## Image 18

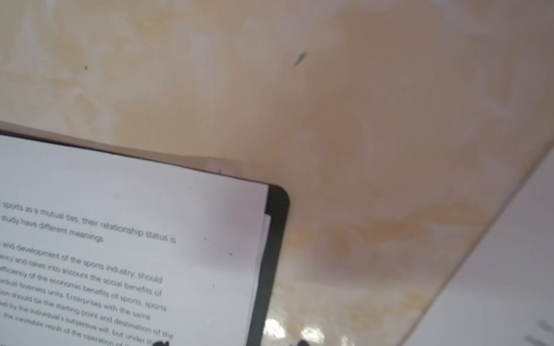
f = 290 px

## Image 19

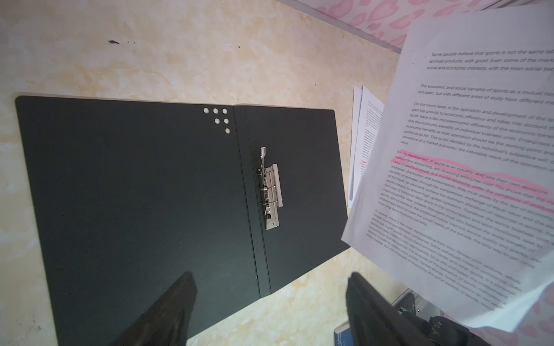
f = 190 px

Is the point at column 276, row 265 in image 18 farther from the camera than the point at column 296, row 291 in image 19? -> no
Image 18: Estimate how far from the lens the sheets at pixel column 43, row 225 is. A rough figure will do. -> ~11 cm
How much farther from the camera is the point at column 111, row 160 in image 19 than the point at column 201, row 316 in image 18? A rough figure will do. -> 12 cm
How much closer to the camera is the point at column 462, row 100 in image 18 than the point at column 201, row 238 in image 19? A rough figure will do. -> 18 cm
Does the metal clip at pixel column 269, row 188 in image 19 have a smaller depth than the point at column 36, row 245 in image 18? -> no
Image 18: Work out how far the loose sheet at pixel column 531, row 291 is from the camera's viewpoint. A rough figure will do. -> ~11 cm
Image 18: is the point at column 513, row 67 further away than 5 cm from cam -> yes
